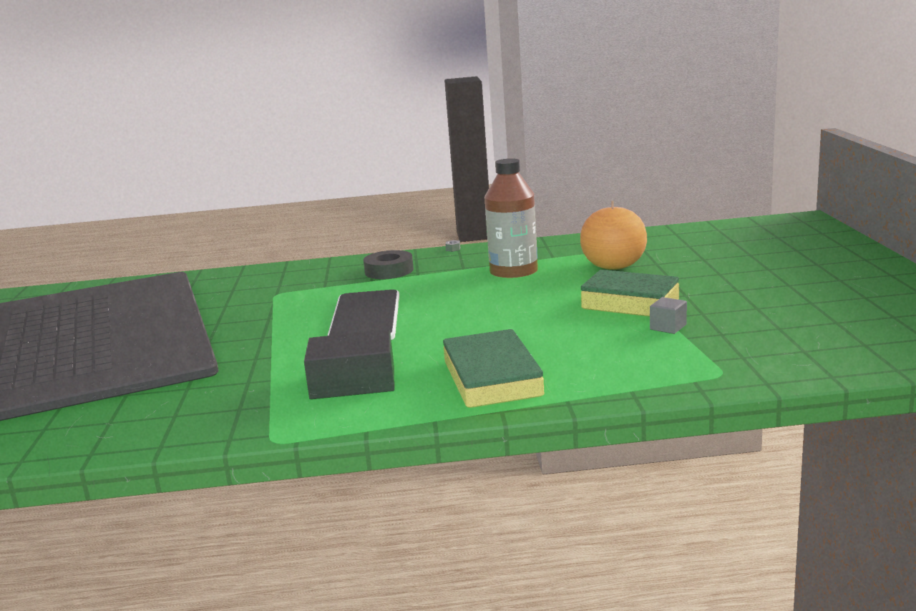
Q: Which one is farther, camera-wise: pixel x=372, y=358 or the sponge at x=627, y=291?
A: The sponge at x=627, y=291 is more distant.
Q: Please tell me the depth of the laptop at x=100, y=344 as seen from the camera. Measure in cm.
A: Its depth is about 101.7cm.
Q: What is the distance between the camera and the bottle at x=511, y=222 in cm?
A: Roughly 113.5cm from the viewpoint.
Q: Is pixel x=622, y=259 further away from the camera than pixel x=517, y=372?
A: Yes.
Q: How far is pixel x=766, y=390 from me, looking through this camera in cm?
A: The depth is 82.0cm.
